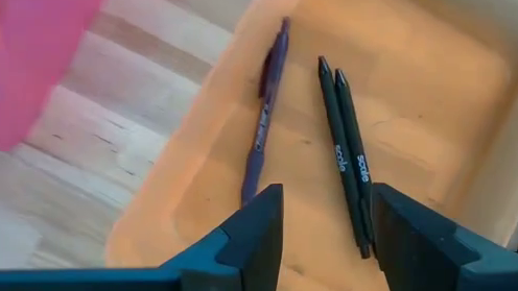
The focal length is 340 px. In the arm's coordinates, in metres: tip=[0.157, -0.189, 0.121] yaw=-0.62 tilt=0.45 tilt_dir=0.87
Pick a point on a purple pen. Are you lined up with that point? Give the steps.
Purple pen: at (265, 117)
Going straight down, the gripper lands at: (307, 183)
Error right in the image ≈ -0.030 m
Error up in the image ≈ 0.046 m
Image right, in the arm's axes = (cos(yaw), sin(yaw)) = (cos(-0.62), sin(-0.62)) = (0.814, -0.581)
Image up, in the arm's axes = (-sin(yaw), cos(yaw)) = (0.581, 0.814)
Move = error right × image right + error up × image up = -0.030 × (0.814, -0.581) + 0.046 × (0.581, 0.814) = (0.002, 0.055) m
New position = tip + move = (0.157, -0.189) + (0.002, 0.055) = (0.159, -0.134) m
Distance to move = √(0.002² + 0.055²) = 0.055 m
Lined up (within 0.02 m)? 0.055 ≥ 0.02, so no
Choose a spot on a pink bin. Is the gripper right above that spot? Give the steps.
Pink bin: at (31, 23)
Going straight down, the gripper lands at: (307, 183)
Error right in the image ≈ -0.196 m
Error up in the image ≈ 0.112 m
Image right, in the arm's axes = (cos(yaw), sin(yaw)) = (cos(-0.62), sin(-0.62)) = (0.814, -0.581)
Image up, in the arm's axes = (-sin(yaw), cos(yaw)) = (0.581, 0.814)
Move = error right × image right + error up × image up = -0.196 × (0.814, -0.581) + 0.112 × (0.581, 0.814) = (-0.094, 0.205) m
New position = tip + move = (0.157, -0.189) + (-0.094, 0.205) = (0.063, 0.016) m
Distance to move = √((-0.094)² + 0.205²) = 0.226 m
Lined up (within 0.02 m)? 0.226 ≥ 0.02, so no
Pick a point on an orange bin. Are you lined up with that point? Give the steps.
Orange bin: at (450, 75)
Going straight down, the gripper lands at: (307, 183)
Error right in the image ≈ 0.109 m
Error up in the image ≈ 0.081 m
Image right, in the arm's axes = (cos(yaw), sin(yaw)) = (cos(-0.62), sin(-0.62)) = (0.814, -0.581)
Image up, in the arm's axes = (-sin(yaw), cos(yaw)) = (0.581, 0.814)
Move = error right × image right + error up × image up = 0.109 × (0.814, -0.581) + 0.081 × (0.581, 0.814) = (0.136, 0.003) m
New position = tip + move = (0.157, -0.189) + (0.136, 0.003) = (0.293, -0.186) m
Distance to move = √(0.136² + 0.003²) = 0.136 m
Lined up (within 0.02 m)? 0.136 ≥ 0.02, so no
